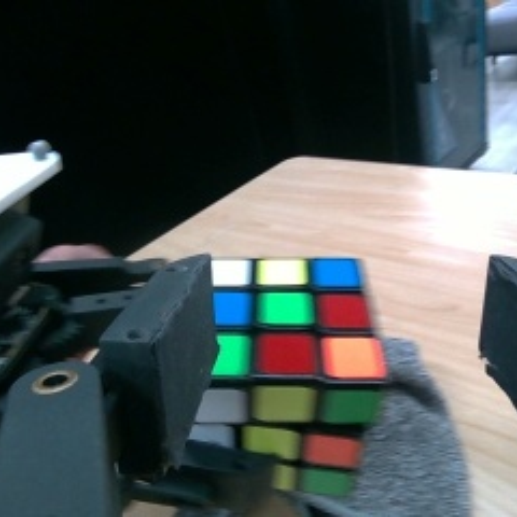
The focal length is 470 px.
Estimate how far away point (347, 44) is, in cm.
133.8
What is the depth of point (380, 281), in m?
0.411
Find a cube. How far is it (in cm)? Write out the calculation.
Pixel: (291, 324)
Edges: (282, 488), (306, 259)
Apparent size = √((306 − 282)² + (488 − 259)²) = 230 px
True size ≈ 7.4 cm
Distance = focal length × true size / apparent size = 470 × 7.4 / 230 = 15.1 cm
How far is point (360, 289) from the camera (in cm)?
15.3
